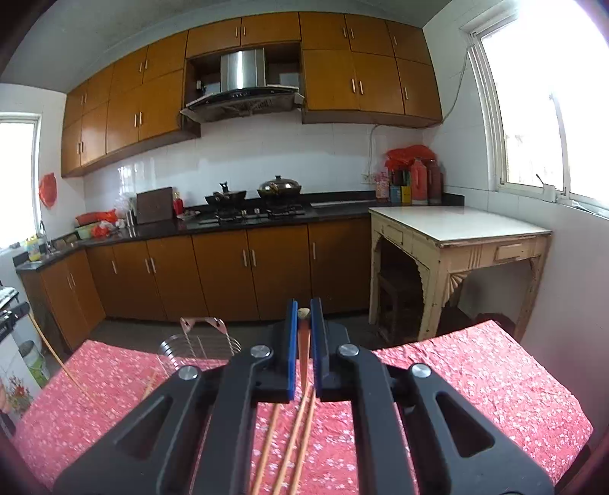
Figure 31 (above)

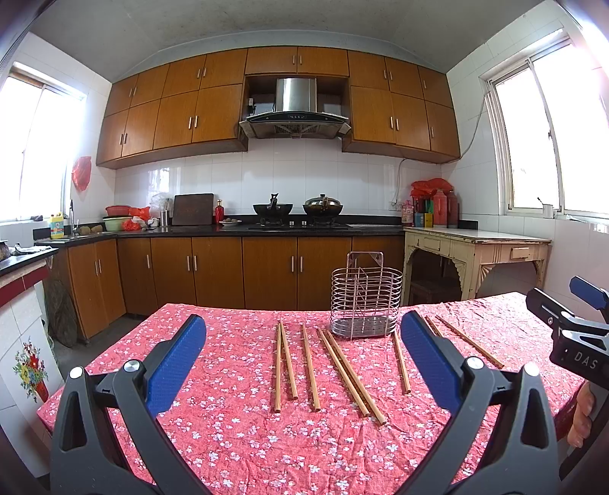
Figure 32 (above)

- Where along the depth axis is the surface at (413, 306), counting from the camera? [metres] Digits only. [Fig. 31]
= 1.17
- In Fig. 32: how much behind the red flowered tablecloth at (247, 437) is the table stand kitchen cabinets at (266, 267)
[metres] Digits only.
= 1.37
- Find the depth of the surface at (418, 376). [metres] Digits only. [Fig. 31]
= 0.06
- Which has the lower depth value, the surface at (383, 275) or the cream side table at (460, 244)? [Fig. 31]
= cream side table at (460, 244)
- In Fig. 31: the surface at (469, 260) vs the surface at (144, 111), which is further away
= surface at (144, 111)
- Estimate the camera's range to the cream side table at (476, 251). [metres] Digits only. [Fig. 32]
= 0.81
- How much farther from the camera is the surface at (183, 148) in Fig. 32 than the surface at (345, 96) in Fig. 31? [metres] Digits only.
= 0.34
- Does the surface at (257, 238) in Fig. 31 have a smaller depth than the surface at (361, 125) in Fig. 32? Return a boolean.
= true
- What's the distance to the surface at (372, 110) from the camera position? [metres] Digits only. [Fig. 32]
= 1.64
